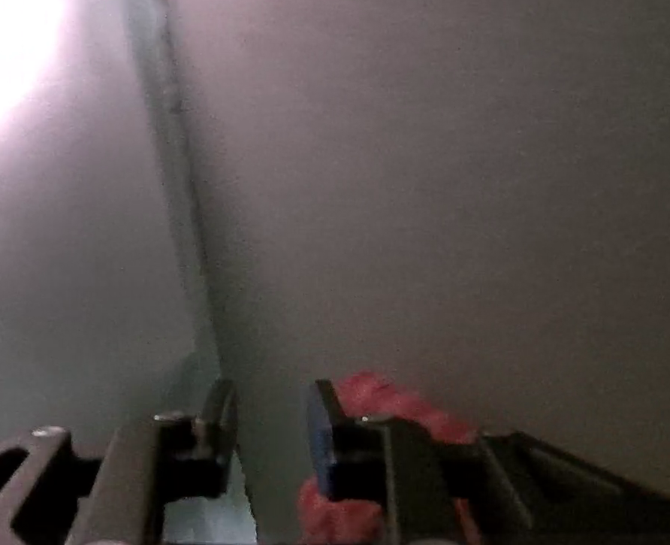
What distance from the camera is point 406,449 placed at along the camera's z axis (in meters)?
0.088

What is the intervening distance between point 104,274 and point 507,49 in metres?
0.414

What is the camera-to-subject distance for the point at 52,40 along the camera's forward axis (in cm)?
34.3

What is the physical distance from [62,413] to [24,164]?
241 millimetres

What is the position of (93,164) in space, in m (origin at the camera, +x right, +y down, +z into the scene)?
(-0.185, -0.083, 0.397)

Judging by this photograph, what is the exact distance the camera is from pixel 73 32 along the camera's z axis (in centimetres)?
34.8

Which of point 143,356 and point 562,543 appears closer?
point 562,543

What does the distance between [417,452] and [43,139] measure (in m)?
0.387

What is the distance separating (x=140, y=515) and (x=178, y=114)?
34.5 centimetres

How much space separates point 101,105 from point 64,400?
0.891ft

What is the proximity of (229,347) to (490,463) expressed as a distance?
0.378 meters

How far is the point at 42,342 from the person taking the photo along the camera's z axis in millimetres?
434

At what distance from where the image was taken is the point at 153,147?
16.39 inches

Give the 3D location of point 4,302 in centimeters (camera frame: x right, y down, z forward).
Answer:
(-27.0, 2.7, 40.3)

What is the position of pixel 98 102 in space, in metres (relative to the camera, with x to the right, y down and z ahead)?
(-0.176, -0.128, 0.380)

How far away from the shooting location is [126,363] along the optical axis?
484 millimetres

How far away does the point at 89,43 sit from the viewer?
0.357 meters

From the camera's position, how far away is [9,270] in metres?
0.395

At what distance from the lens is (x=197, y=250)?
1.439 ft

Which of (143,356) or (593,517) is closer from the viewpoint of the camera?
(593,517)
